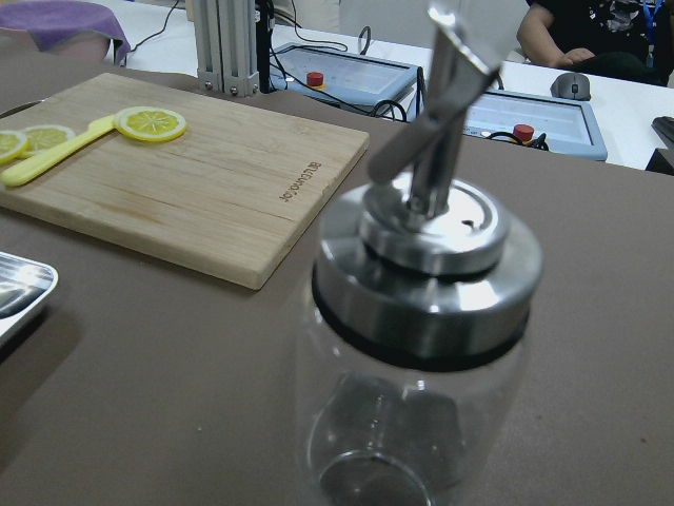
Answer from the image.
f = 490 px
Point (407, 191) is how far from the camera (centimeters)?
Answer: roughly 10.9 centimeters
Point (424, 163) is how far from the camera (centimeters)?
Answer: roughly 9.9 centimeters
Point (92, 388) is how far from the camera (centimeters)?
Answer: roughly 25.9 centimeters
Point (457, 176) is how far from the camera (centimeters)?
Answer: roughly 46.8 centimeters
